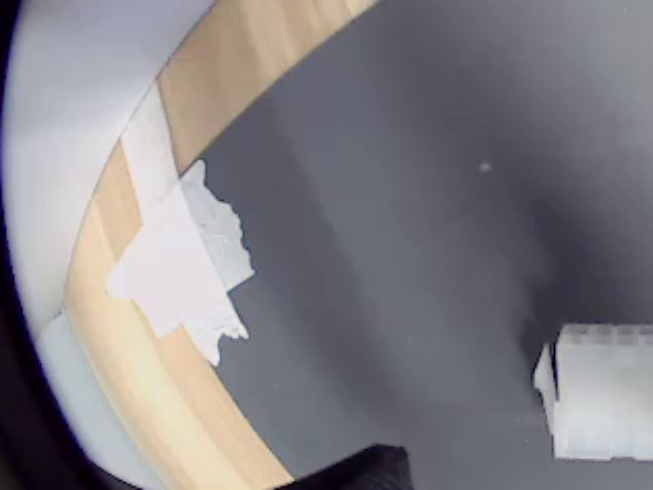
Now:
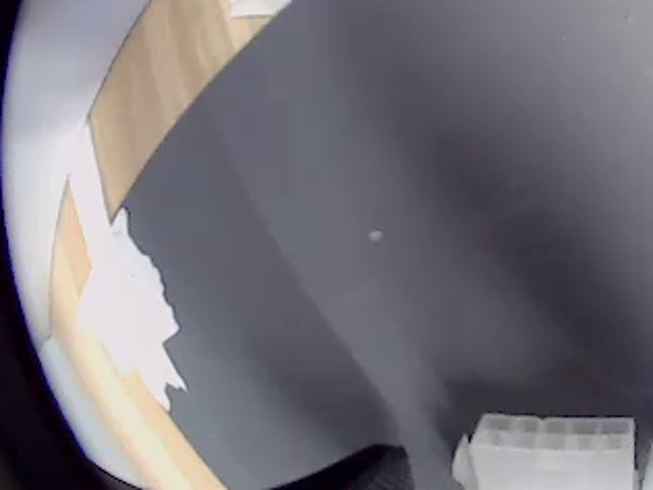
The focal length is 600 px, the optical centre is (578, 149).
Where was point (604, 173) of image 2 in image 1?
out of view
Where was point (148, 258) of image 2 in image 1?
[227, 205]
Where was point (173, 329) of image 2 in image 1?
[246, 274]
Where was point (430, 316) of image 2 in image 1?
[524, 237]
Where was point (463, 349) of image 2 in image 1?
[550, 266]
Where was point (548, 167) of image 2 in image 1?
[629, 112]
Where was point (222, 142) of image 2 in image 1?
[333, 93]
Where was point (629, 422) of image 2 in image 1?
out of view
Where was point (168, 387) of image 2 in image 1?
[224, 338]
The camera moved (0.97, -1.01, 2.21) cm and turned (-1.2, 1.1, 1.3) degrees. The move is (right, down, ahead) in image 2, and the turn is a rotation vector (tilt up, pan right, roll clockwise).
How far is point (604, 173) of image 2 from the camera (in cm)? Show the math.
Match in image 1: out of view, so can't triangulate
Depth ≈ 7.2 cm
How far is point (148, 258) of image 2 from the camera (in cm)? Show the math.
Match in image 1: (227, 205)
Lens distortion: too large to triangulate
Depth ≈ 8.2 cm
